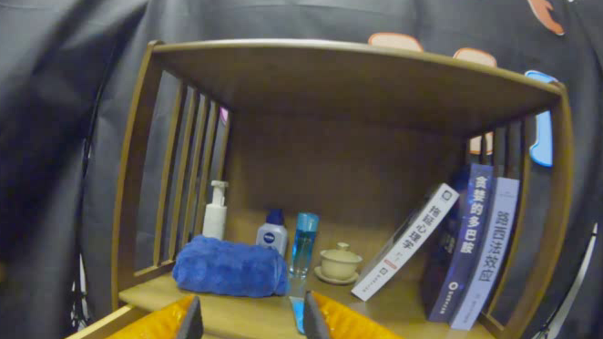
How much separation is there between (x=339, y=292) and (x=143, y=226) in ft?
1.663

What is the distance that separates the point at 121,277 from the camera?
0.313 m

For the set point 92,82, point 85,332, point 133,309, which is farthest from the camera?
point 92,82

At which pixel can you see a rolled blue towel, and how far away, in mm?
[230, 268], 390 mm

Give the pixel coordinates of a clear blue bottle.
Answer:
(304, 241)

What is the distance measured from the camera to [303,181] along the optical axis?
2.067 ft

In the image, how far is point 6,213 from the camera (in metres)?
0.390

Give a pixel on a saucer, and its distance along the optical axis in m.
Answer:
[325, 278], 0.511 m

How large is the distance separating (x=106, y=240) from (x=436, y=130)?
821 millimetres

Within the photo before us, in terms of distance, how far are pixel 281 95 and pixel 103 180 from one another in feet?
1.644

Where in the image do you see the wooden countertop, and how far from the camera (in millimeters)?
[249, 318], 332 millimeters

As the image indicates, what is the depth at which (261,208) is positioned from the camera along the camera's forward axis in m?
0.635

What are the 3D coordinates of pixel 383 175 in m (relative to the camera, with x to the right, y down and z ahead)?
(0.174, 0.013, 0.613)

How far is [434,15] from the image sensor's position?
2.159ft

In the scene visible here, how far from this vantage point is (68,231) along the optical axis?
54.9cm

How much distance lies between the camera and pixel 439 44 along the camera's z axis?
2.103 feet

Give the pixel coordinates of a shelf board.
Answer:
(349, 77)

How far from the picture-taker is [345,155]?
0.626 m

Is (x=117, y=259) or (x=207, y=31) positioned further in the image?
(x=207, y=31)

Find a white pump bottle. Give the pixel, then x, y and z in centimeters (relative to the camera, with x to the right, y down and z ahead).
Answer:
[216, 210], at (-16.2, 8.9, 54.9)

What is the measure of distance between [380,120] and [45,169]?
2.460ft

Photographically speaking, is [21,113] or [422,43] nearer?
[21,113]

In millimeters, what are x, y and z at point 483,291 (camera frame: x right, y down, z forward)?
(256, 179, 317)
